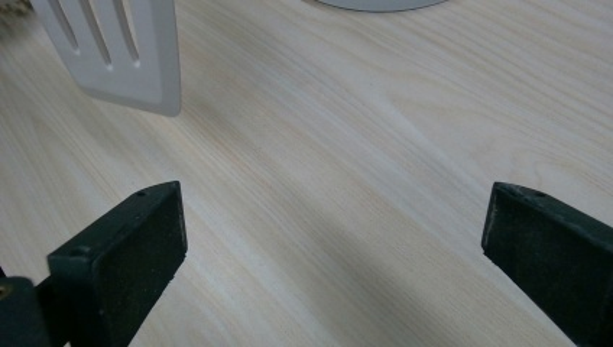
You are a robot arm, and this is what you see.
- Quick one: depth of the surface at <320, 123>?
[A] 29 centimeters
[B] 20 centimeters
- B
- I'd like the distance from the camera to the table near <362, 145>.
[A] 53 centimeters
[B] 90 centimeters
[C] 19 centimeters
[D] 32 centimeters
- C
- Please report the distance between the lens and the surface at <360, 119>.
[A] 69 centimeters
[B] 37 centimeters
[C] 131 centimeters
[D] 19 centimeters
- D
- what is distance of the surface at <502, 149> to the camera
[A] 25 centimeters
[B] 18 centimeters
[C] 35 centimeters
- B
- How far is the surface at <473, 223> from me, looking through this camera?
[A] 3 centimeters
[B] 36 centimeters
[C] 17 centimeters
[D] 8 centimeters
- C
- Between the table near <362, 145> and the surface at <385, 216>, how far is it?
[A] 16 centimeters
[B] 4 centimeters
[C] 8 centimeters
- B
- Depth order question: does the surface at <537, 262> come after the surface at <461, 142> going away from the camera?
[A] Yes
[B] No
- B
